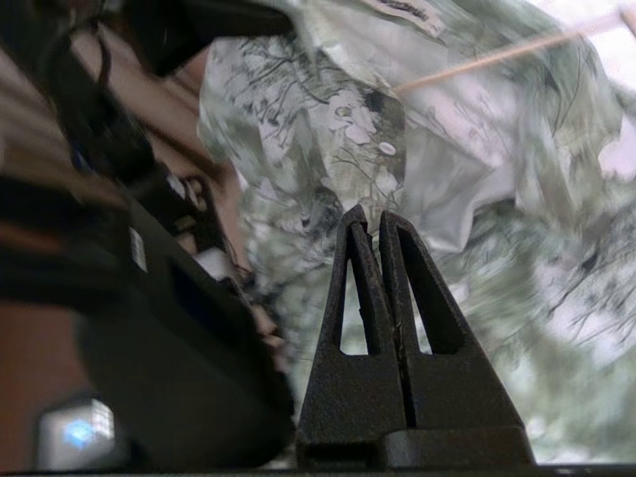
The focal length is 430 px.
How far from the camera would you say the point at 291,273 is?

52 centimetres.

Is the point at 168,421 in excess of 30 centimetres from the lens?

Yes.

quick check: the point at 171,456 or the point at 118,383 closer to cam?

The point at 118,383.

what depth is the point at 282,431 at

46 centimetres.

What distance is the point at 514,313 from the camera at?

33 centimetres.

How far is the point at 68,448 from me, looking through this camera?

49 centimetres.

